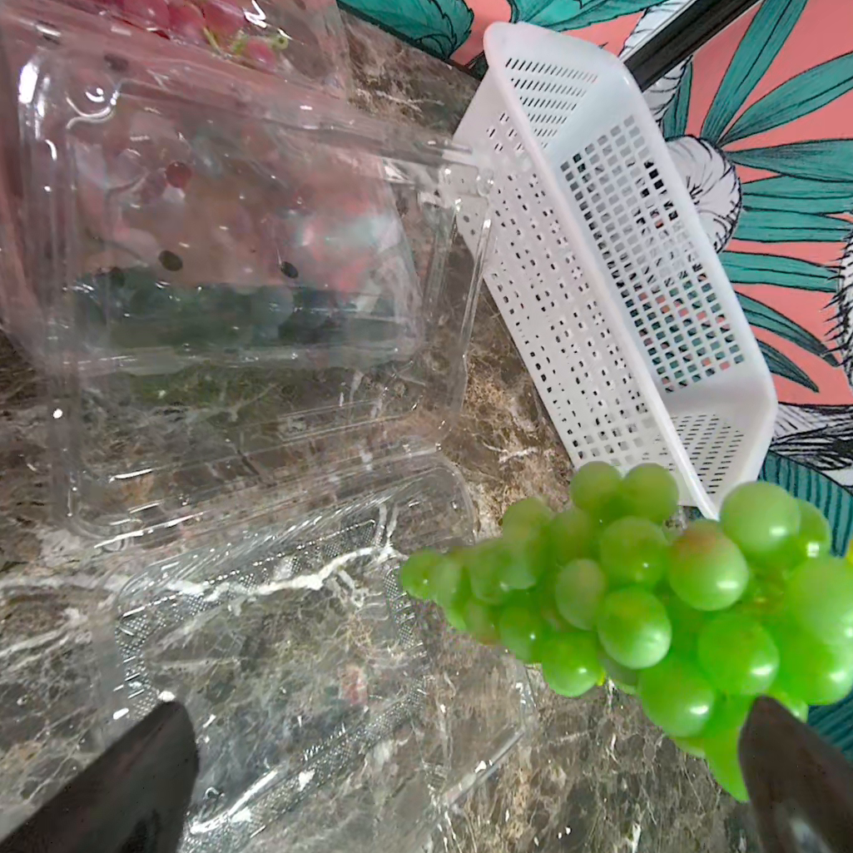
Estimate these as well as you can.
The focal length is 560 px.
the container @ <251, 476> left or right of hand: left
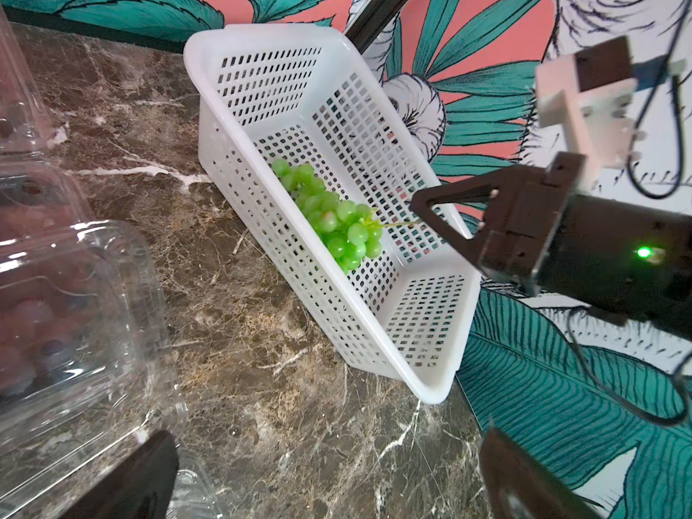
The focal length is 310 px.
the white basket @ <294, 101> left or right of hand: left
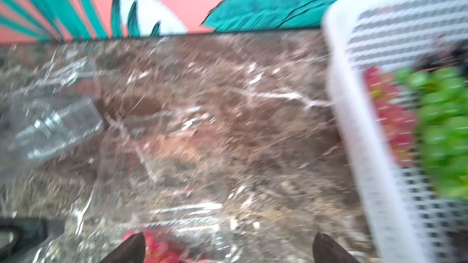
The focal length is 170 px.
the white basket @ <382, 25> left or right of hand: right
